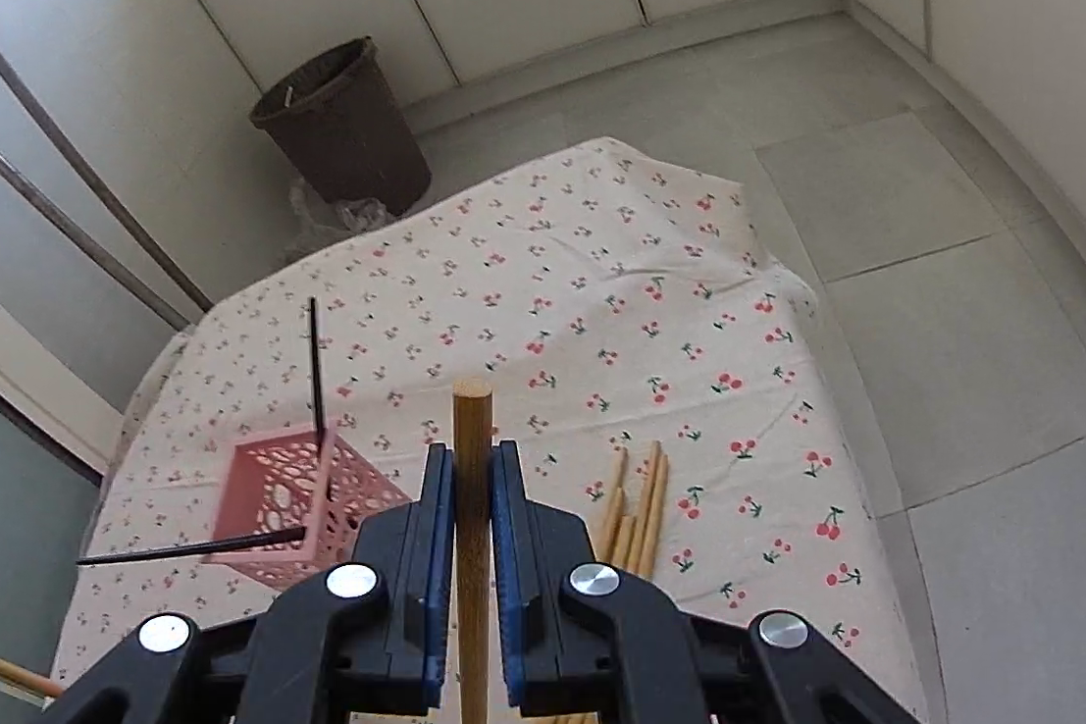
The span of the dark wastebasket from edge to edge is 21.3 centimetres.
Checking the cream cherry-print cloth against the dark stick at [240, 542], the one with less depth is the dark stick.
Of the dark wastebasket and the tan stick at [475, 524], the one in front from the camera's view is the tan stick.
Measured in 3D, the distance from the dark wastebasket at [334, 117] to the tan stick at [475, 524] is 93.4 centimetres.
